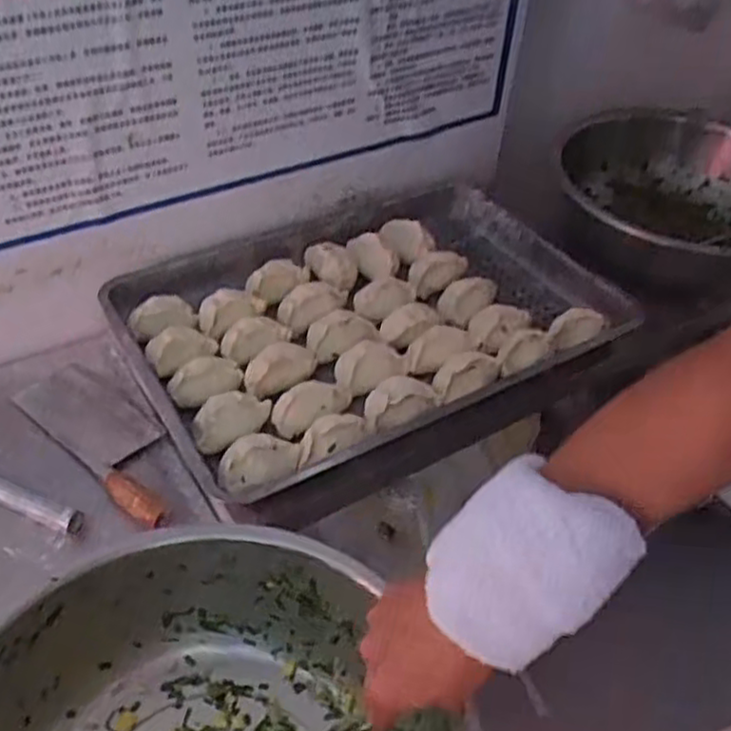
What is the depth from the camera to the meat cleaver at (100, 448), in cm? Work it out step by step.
Edges: (24, 389), (160, 525)
Actual size across the view ≈ 22.0 cm
Size in the image = sqrt((160 - 24)^2 + (525 - 389)^2) = 192 px
Focal length ≈ 730 px
Distance from the camera = focal length * actual size / size in the image = 730 * 22.0 / 192 = 83.6 cm
